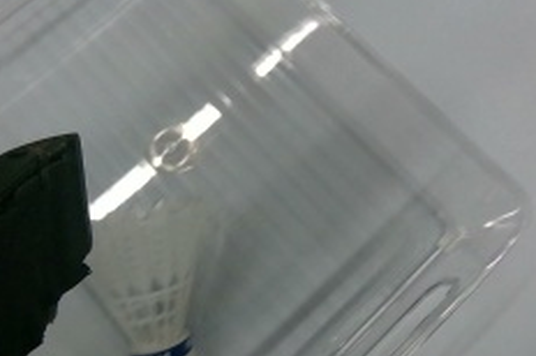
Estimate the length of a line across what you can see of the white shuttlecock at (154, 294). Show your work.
Physical size ≈ 4.5 cm
Edge pixels: (97, 288), (191, 298)
Apparent size = √((191 - 97)² + (298 - 288)²) = 95 px
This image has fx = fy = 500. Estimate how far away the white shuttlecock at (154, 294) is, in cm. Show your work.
Depth = focal length × physical size / apparent size = 500 × 4.5 / 95 = 23.7 cm
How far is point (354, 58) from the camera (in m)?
0.27
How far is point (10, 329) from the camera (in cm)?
6.7
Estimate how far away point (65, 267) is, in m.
0.08
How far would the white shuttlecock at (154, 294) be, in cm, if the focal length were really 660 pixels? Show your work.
Depth = focal length × physical size / apparent size = 660 × 4.5 / 95 = 31.3 cm
